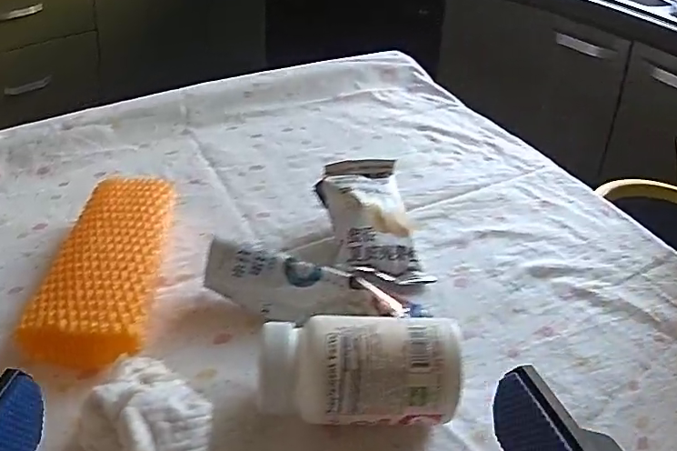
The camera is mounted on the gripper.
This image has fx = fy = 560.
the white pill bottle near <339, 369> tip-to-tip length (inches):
3
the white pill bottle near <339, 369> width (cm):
4
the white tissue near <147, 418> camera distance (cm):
19
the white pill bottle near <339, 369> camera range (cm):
21
